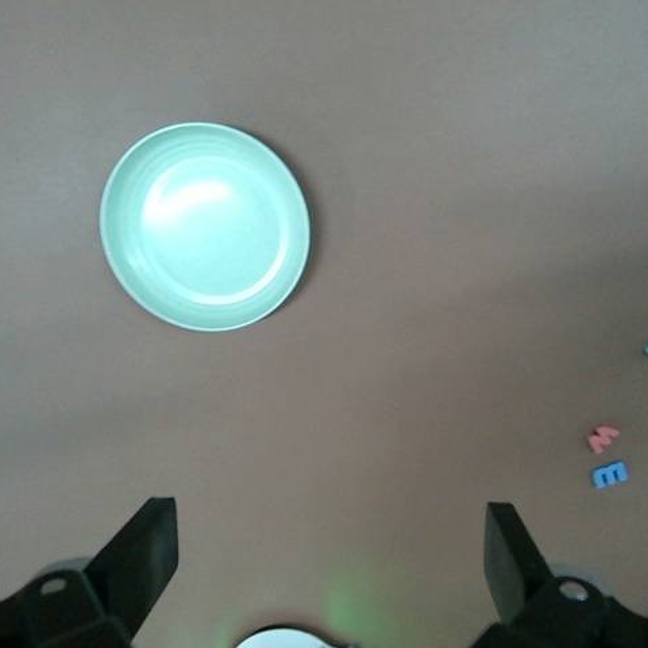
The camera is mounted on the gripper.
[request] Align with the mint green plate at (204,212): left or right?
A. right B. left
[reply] B
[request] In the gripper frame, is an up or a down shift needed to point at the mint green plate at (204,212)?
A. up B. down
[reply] A
